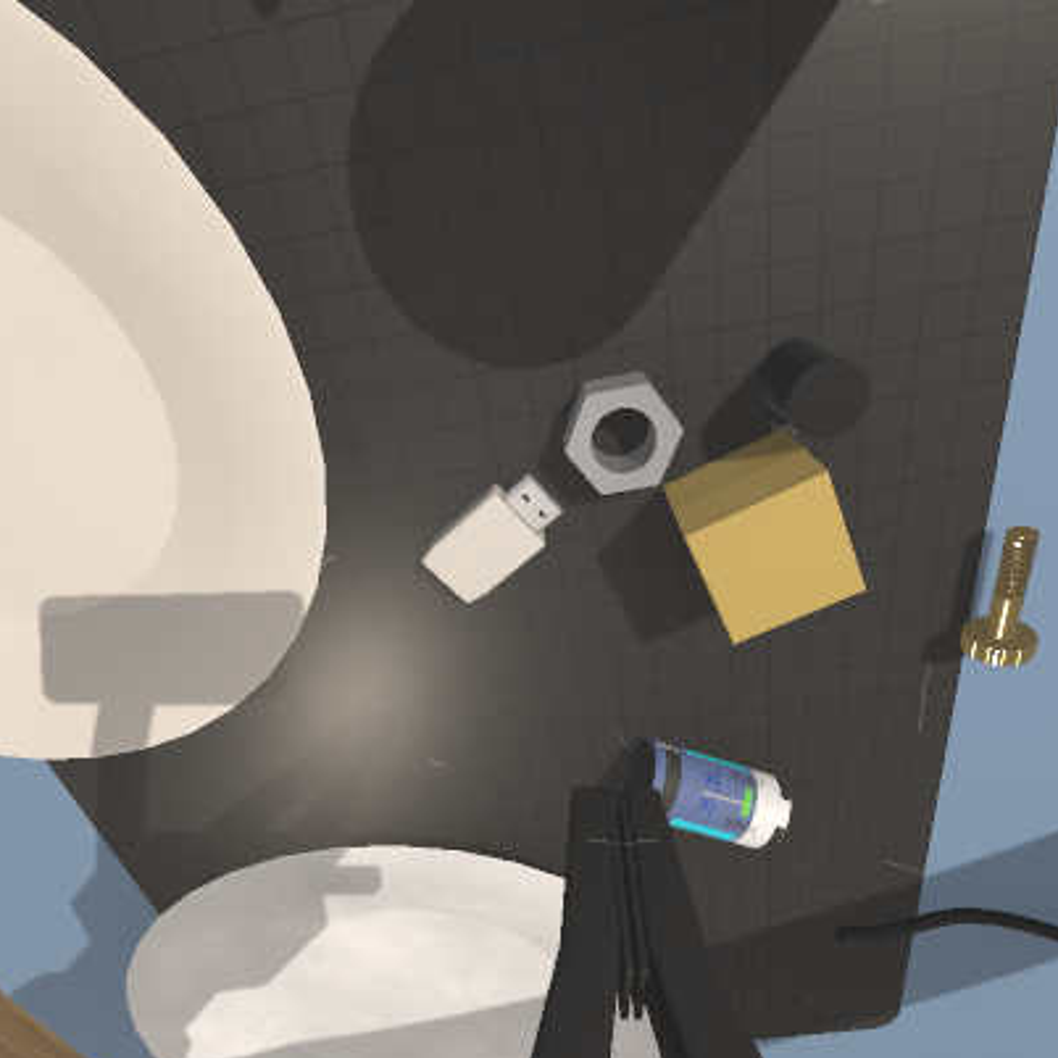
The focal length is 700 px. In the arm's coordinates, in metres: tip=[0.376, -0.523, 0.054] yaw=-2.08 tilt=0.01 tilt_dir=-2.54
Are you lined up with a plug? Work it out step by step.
Plug: pixel (490, 538)
Spot straight below the gripper: (574, 497)
Gap right in the image: about -0.024 m
Gap up in the image: about -0.009 m
Image right, in the arm's axes = (cos(yaw), sin(yaw)) = (cos(-2.08), sin(-2.08)) = (-0.487, -0.873)
Image up, in the arm's axes = (-sin(yaw), cos(yaw)) = (0.873, -0.487)
Move = gap right * image right + gap up * image up = -0.024 * (-0.487, -0.873) + (-0.009) * (0.873, -0.487) = (0.004, 0.025) m
New position = tip + move = (0.376, -0.523) + (0.004, 0.025) = (0.380, -0.498) m
Distance to move = sqrt(0.004^2 + 0.025^2) = 0.025 m
Lined up (within 0.02 m)? 0.025 >= 0.02, so no
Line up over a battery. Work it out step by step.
Battery: pixel (711, 793)
Spot straight below the gripper: (574, 497)
Gap right in the image: about 0.044 m
Gap up in the image: about -0.092 m
Image right, in the arm's axes = (cos(yaw), sin(yaw)) = (cos(-2.08), sin(-2.08)) = (-0.487, -0.873)
Image up, in the arm's axes = (-sin(yaw), cos(yaw)) = (0.873, -0.487)
Move = gap right * image right + gap up * image up = 0.044 * (-0.487, -0.873) + (-0.092) * (0.873, -0.487) = (-0.102, 0.006) m
New position = tip + move = (0.376, -0.523) + (-0.102, 0.006) = (0.274, -0.517) m
Distance to move = sqrt((-0.102)^2 + 0.006^2) = 0.102 m
Lined up before the move (within 0.02 m)? 0.102 >= 0.02, so no
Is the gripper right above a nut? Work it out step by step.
Nut: pixel (635, 461)
Spot straight below the gripper: (574, 497)
Gap right in the image: about 0.015 m
Gap up in the image: about 0.013 m
Image right, in the arm's axes = (cos(yaw), sin(yaw)) = (cos(-2.08), sin(-2.08)) = (-0.487, -0.873)
Image up, in the arm's axes = (-sin(yaw), cos(yaw)) = (0.873, -0.487)
Move = gap right * image right + gap up * image up = 0.015 * (-0.487, -0.873) + 0.013 * (0.873, -0.487) = (0.004, -0.019) m
New position = tip + move = (0.376, -0.523) + (0.004, -0.019) = (0.380, -0.542) m
Distance to move = sqrt(0.004^2 + (-0.019)^2) = 0.019 m
Lined up (within 0.02 m)? 0.019 < 0.02, so yes
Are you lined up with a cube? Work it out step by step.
Cube: pixel (767, 535)
Spot straight below the gripper: (574, 497)
Gap right in the image: about 0.042 m
Gap up in the image: about 0.004 m
Image right, in the arm's axes = (cos(yaw), sin(yaw)) = (cos(-2.08), sin(-2.08)) = (-0.487, -0.873)
Image up, in the arm's axes = (-sin(yaw), cos(yaw)) = (0.873, -0.487)
Move = gap right * image right + gap up * image up = 0.042 * (-0.487, -0.873) + 0.004 * (0.873, -0.487) = (-0.017, -0.039) m
New position = tip + move = (0.376, -0.523) + (-0.017, -0.039) = (0.359, -0.562) m
Distance to move = sqrt((-0.017)^2 + (-0.039)^2) = 0.043 m
Lined up (within 0.02 m)? 0.043 >= 0.02, so no
